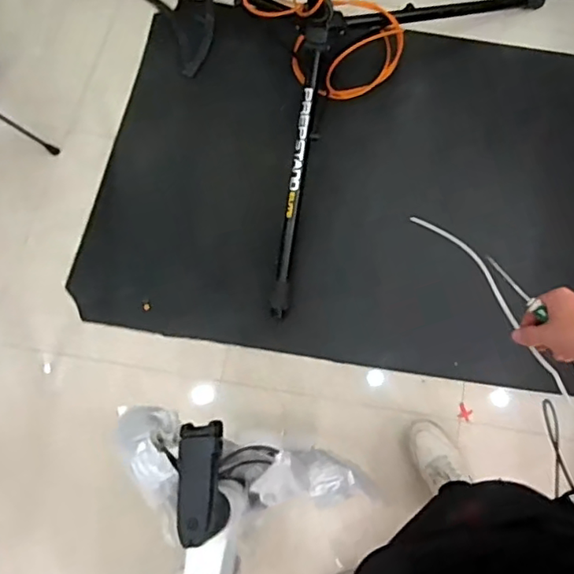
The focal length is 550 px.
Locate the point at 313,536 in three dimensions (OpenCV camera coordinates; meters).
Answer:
(0.079, 0.571, 1.370)

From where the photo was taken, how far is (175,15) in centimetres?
178.2

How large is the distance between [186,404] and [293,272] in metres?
0.416

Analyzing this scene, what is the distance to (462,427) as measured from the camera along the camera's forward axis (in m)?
1.360

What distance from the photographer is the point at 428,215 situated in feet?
5.247

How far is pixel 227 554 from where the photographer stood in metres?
0.805

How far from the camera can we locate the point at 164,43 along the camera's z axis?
1.767 m

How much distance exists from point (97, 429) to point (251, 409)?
39.3cm

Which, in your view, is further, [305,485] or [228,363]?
[228,363]

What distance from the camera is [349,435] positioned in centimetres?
144.3

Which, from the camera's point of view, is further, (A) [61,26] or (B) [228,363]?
(A) [61,26]

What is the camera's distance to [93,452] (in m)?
1.559

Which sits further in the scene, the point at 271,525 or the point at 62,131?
the point at 62,131

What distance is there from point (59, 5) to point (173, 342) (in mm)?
1215

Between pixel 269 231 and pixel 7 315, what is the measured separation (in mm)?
719

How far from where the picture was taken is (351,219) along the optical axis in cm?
156.2

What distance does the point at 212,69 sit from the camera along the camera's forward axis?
164.1 centimetres

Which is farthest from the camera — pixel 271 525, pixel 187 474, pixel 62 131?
pixel 62 131

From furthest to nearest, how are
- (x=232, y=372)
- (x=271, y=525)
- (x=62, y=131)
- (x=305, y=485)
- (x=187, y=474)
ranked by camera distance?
(x=62, y=131), (x=232, y=372), (x=271, y=525), (x=305, y=485), (x=187, y=474)

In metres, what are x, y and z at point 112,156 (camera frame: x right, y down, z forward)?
(-0.503, -0.404, 1.759)

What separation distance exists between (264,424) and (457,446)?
481 mm

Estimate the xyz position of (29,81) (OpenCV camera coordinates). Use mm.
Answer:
(-768, -644, 1822)

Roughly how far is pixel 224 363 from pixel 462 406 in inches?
24.05
